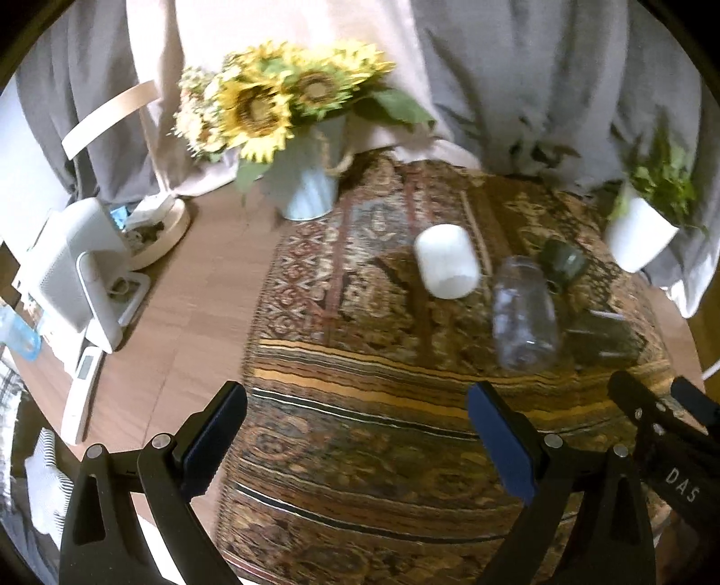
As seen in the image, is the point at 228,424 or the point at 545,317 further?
the point at 545,317

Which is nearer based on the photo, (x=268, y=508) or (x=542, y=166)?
(x=268, y=508)

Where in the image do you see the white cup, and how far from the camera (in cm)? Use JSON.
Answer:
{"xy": [447, 261], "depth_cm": 27.9}

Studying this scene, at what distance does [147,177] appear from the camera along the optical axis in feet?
1.530

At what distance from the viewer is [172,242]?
0.396 metres

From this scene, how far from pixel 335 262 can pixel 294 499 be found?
0.281 metres

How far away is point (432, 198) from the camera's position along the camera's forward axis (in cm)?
44.1

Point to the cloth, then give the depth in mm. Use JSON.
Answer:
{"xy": [360, 450], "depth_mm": 225}

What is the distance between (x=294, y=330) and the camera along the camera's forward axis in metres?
0.300

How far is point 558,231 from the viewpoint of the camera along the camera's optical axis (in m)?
0.398

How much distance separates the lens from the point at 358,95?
1.036ft

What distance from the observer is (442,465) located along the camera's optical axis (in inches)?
8.32

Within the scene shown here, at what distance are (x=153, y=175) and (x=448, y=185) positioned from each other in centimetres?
65.1

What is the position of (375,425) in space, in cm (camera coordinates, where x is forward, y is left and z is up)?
(23.9, -1.7, -11.1)

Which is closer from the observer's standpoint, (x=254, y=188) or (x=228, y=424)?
(x=228, y=424)

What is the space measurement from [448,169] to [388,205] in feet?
0.517

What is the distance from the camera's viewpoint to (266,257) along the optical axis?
37.2 cm

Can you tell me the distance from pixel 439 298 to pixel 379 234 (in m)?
0.134

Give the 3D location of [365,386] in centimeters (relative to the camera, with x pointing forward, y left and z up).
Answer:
(26.1, -0.8, -8.0)
